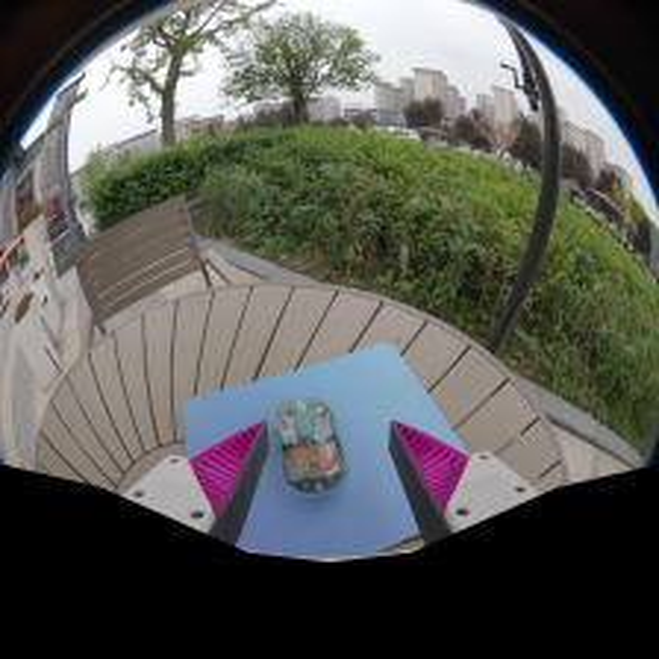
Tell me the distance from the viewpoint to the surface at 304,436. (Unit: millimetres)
It's 202 millimetres away.

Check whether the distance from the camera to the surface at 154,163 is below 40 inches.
No.

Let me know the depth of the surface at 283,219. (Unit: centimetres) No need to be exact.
About 200 centimetres.

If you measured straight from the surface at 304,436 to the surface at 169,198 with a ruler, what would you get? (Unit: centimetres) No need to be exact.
Estimated: 342 centimetres.

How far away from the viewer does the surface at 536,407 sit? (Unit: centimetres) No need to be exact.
It's 23 centimetres away.

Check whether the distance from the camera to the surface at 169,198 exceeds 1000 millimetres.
Yes.

